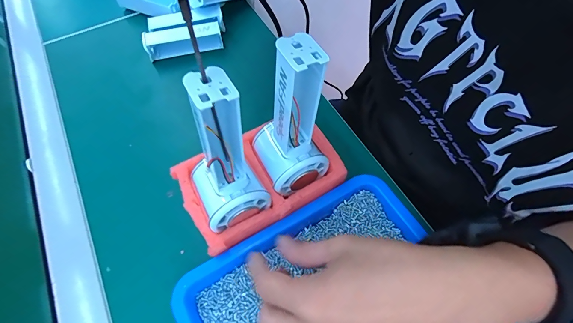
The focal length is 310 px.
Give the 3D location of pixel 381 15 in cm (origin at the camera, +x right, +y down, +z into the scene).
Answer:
(9.7, -14.8, 31.2)

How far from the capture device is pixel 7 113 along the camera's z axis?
109.8cm

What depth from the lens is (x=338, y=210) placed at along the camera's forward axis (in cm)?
29.8

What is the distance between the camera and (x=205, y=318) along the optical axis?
10.04 inches

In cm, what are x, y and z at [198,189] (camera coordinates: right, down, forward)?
(-7.9, 2.5, 27.5)

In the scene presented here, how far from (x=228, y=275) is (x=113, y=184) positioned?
0.544 ft

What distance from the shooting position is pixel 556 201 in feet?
0.737

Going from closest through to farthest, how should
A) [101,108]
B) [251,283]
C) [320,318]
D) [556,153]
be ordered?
1. [320,318]
2. [556,153]
3. [251,283]
4. [101,108]

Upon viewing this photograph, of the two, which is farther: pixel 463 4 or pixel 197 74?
pixel 463 4

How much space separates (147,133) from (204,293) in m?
0.201

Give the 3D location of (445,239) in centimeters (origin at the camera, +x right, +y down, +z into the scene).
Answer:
(12.2, 6.0, 23.6)

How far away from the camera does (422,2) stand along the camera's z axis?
0.254 m

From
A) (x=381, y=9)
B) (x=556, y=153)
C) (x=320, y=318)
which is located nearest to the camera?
(x=320, y=318)

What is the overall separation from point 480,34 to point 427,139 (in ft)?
0.395

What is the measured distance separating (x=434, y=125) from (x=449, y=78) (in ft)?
0.177

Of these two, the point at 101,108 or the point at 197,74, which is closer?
the point at 197,74

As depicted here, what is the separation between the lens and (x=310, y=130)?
25.5cm

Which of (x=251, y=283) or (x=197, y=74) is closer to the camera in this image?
(x=197, y=74)

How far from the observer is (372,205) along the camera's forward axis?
0.296 meters

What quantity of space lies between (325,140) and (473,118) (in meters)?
0.132

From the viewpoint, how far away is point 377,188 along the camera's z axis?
29.3 cm

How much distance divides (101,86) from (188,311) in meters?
0.313

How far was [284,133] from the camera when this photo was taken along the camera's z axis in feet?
0.814
